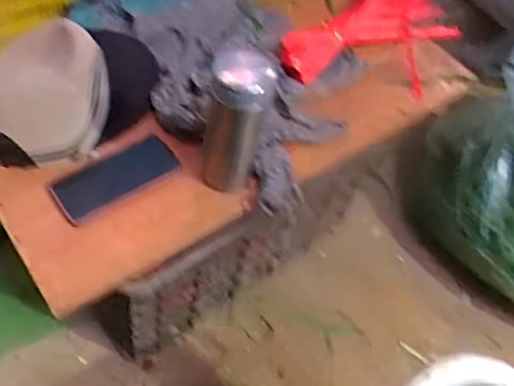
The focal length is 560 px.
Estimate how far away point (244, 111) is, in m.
0.654
